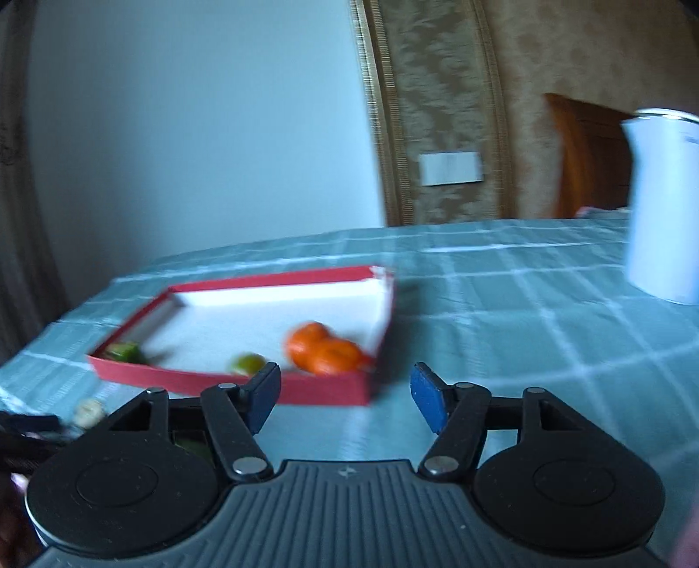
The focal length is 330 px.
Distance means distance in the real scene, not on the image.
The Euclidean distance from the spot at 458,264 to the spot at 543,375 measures 25.0 cm.
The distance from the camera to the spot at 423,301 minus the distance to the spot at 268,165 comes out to -50.6 cm.
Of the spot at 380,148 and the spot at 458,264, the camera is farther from the spot at 380,148.
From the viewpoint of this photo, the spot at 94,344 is 37.2 cm away.
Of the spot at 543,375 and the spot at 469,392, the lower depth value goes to the spot at 469,392.
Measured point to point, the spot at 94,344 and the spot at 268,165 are 67.5 cm apart.
